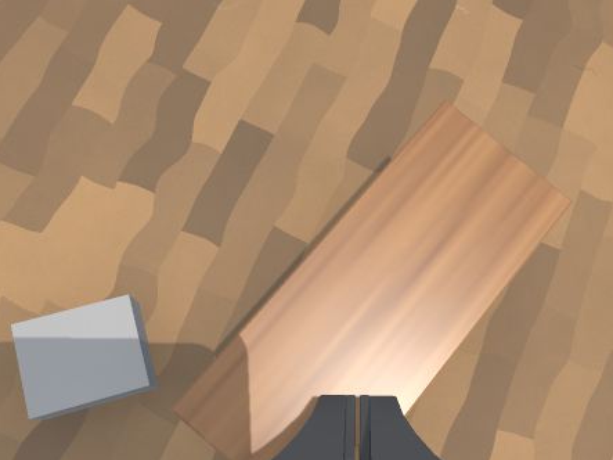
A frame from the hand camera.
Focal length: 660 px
* **nearest to cam (the spot at pixel x=235, y=110|the block at x=379, y=293):** The block at x=379, y=293
* **camera range to the spot at pixel x=472, y=245:** 15.5 centimetres
* **the spot at pixel x=234, y=202 distance from viewpoint:** 21.1 centimetres
